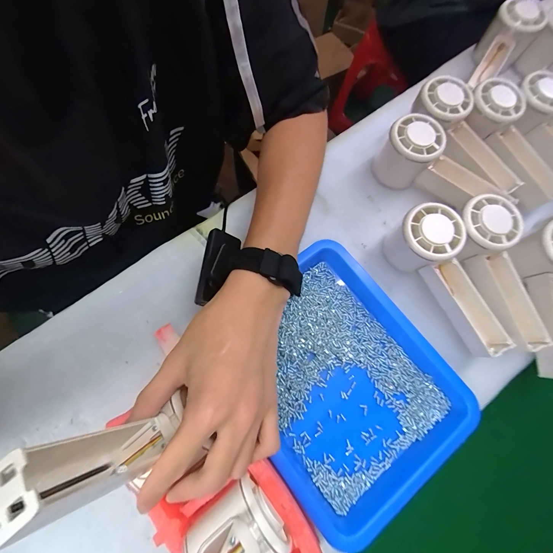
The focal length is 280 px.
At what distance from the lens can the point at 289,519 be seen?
203 millimetres

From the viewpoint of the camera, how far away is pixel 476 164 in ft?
0.98

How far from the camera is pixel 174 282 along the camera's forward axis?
0.30m

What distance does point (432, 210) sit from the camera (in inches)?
10.40

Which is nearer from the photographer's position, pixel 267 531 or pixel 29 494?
pixel 29 494

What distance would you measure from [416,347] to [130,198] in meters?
0.33

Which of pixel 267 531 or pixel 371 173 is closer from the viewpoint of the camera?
pixel 267 531

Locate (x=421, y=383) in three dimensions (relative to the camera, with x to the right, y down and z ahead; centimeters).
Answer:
(14.0, 10.4, 26.8)

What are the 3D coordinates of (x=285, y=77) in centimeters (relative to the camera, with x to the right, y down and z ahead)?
(0.8, -17.8, 24.7)

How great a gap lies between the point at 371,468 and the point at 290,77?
1.183 ft

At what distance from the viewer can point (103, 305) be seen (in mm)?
281

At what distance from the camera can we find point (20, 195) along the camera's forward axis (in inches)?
8.32

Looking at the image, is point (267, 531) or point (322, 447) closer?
point (267, 531)

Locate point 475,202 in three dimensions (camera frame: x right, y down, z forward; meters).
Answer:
(0.191, -0.071, 0.265)

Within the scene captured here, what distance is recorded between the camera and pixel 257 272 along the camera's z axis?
21.6 centimetres

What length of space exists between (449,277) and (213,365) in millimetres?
242

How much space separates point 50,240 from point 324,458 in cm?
32.1

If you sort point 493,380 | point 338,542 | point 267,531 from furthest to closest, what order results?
point 493,380
point 338,542
point 267,531

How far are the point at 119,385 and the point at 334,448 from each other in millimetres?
213

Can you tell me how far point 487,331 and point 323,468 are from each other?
20.1 cm

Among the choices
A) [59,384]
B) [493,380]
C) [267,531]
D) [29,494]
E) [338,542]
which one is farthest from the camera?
[493,380]

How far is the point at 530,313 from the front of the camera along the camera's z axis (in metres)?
0.26

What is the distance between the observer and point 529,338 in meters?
0.26
